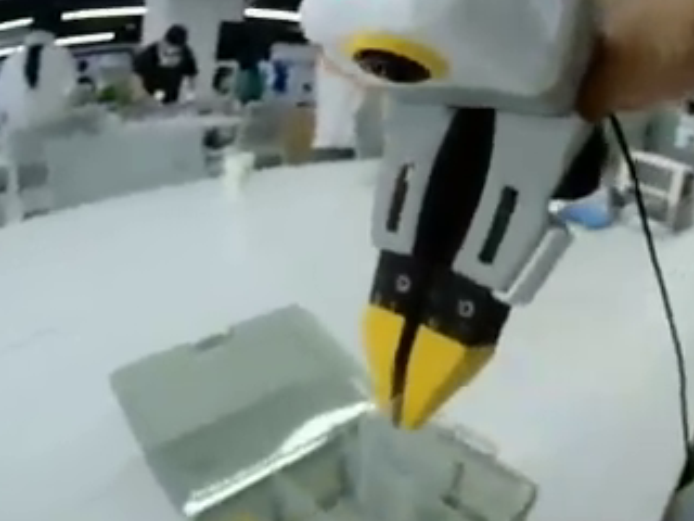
Prompt: What's the range from the camera to the spot at (441, 517)? Give it in cm. Number only.
Response: 25.6

Prompt: the depth at the spot at (185, 14)? Give it in cm. Number only.
Response: 400.6

Prompt: Estimate the camera's range to the spot at (330, 415). Give it in cm. Number only.
Response: 29.9

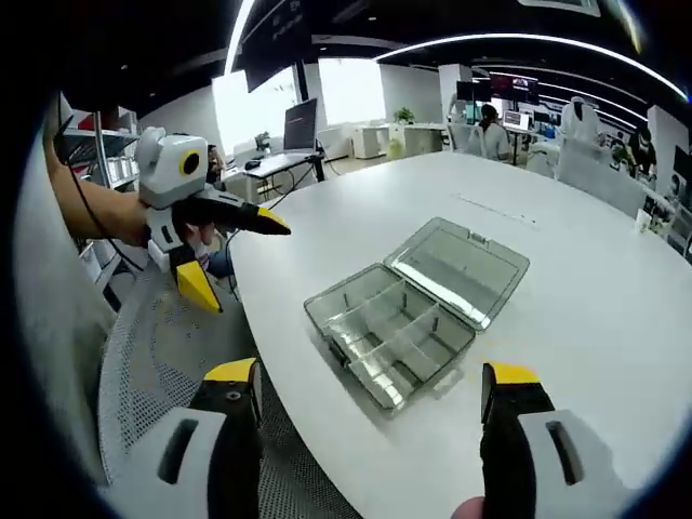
Prompt: What's the range from the camera to the spot at (328, 88)? Give it in cm. Number only.
Response: 345.0

Prompt: the depth at the spot at (447, 195)? Give it in cm. Number only.
Response: 60.3

Prompt: Estimate the camera's range to the spot at (285, 307). Give it in cm. Number only.
Response: 32.6

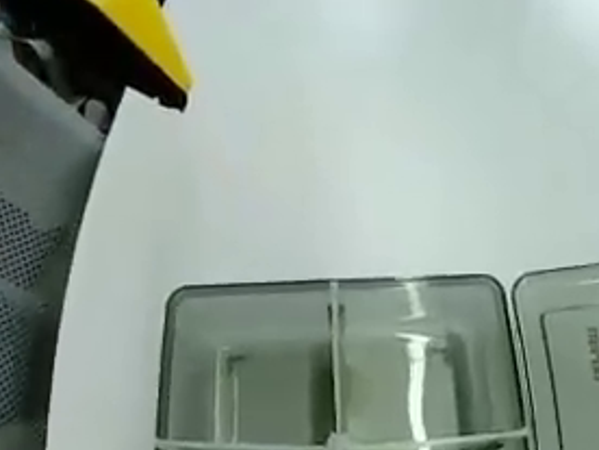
Prompt: What's the range from the camera to the spot at (298, 448)? Give it in cm. Number only.
Response: 15.8

Prompt: the depth at the spot at (545, 353)? Give it in cm. Number only.
Response: 13.9

Prompt: Estimate the camera's range to the spot at (7, 361). Give it in cm. Number only.
Response: 19.8

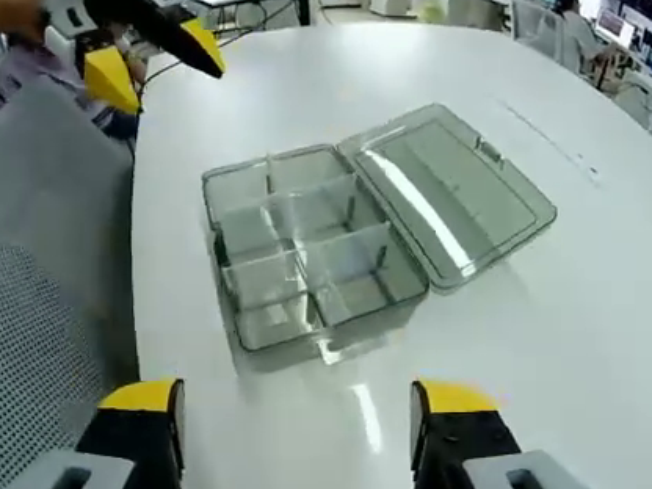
Prompt: What's the range from the camera to the spot at (502, 97)? Give it in cm. Number only.
Response: 50.4

Prompt: the depth at the spot at (293, 116)? Give it in cm. Number only.
Response: 40.8

Prompt: Estimate the camera's range to the spot at (86, 249). Give it in cm. Number only.
Response: 24.0

